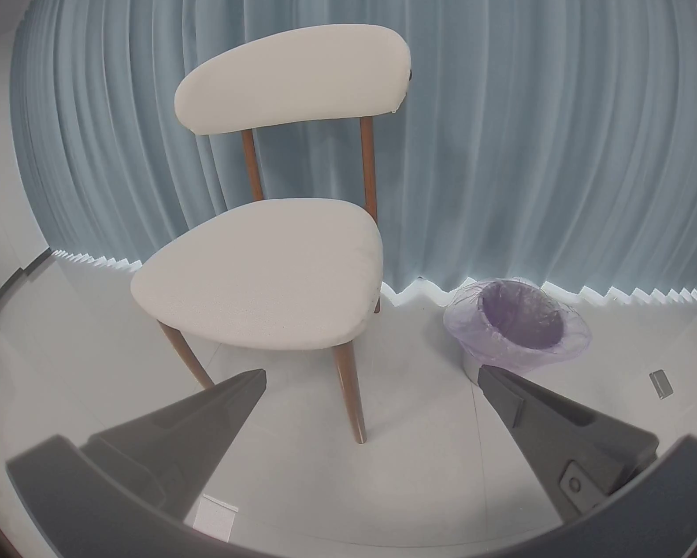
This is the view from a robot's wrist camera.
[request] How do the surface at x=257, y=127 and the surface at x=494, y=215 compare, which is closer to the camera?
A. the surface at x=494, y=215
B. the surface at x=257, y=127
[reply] B.
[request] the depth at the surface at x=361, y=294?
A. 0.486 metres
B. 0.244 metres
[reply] B.
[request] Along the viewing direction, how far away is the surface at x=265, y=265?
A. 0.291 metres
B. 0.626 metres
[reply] A.
